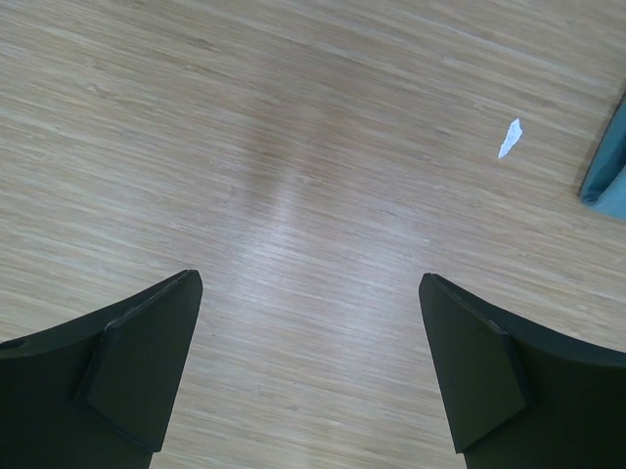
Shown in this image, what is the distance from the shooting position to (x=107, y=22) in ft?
0.838

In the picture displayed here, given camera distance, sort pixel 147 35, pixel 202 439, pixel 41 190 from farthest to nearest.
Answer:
pixel 202 439 > pixel 41 190 > pixel 147 35

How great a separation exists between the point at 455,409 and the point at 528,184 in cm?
22.7

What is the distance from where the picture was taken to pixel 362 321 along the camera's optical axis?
31.1cm

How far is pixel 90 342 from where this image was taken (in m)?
0.079

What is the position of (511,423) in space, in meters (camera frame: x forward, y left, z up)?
(0.081, -0.042, -0.041)

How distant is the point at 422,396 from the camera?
32.9 cm

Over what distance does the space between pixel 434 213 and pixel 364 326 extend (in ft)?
0.349

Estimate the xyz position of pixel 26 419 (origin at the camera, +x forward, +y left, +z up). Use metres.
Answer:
(0.063, 0.048, -0.031)

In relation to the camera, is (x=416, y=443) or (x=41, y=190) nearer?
(x=41, y=190)

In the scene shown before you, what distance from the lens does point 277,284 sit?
0.302m

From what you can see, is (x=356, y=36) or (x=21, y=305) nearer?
(x=356, y=36)

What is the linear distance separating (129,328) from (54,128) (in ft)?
0.814

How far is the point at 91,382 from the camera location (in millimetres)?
78

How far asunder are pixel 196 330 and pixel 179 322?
19.7 cm

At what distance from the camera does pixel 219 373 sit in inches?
12.66

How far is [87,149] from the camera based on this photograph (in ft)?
0.905

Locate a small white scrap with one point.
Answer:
(509, 137)
